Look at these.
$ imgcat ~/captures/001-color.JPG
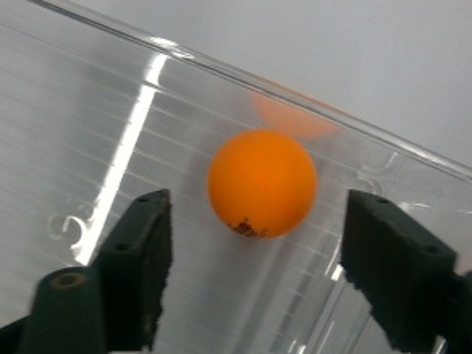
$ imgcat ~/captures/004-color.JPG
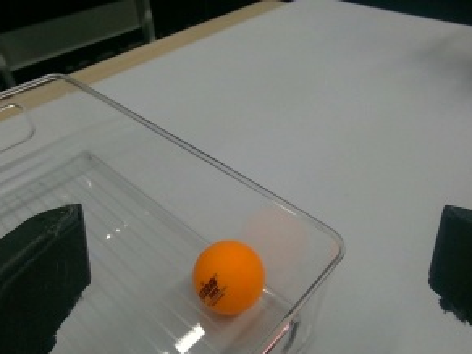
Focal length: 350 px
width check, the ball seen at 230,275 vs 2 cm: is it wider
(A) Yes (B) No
A

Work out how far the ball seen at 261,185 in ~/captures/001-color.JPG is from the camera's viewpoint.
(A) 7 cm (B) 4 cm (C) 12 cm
C

